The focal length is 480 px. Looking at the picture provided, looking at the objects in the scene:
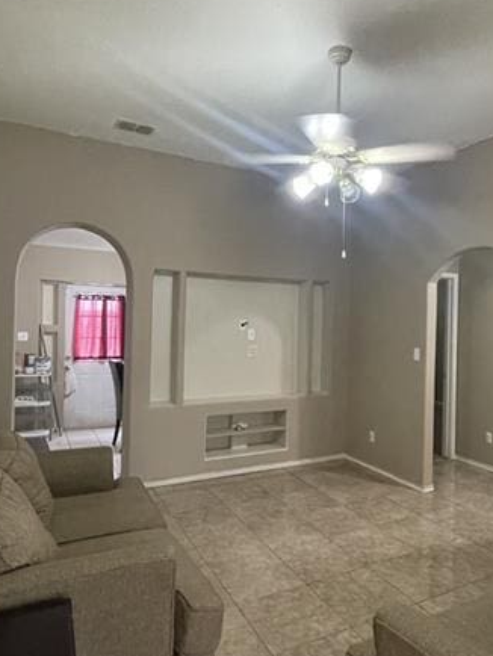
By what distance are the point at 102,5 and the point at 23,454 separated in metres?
2.33

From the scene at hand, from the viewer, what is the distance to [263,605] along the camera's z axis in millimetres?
2633

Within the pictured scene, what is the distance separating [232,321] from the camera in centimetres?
502

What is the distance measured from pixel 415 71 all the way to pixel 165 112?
5.95 feet

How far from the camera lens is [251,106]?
11.0ft

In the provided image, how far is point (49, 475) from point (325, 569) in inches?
71.1

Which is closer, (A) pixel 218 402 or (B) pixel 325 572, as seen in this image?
(B) pixel 325 572

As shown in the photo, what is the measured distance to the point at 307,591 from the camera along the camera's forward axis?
2.74 meters

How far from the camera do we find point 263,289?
16.9 ft

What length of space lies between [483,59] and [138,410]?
372 centimetres

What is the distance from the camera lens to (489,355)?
4.98m

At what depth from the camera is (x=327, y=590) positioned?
2.75 meters

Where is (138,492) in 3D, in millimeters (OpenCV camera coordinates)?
(-649, 1014, 3059)

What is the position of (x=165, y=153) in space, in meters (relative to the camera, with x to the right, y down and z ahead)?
(-0.71, -1.60, 4.40)

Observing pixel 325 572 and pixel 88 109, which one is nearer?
pixel 325 572

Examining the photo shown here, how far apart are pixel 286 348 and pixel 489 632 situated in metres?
3.77

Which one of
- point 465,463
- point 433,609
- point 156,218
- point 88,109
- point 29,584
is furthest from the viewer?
point 465,463

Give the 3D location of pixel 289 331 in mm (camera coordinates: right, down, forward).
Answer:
(508, 38, 5272)

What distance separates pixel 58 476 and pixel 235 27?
2.77 m

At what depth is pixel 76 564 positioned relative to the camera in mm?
1620

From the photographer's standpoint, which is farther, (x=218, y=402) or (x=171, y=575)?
(x=218, y=402)

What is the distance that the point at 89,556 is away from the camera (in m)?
1.68

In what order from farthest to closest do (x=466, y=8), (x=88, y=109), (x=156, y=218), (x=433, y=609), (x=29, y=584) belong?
(x=156, y=218)
(x=88, y=109)
(x=433, y=609)
(x=466, y=8)
(x=29, y=584)
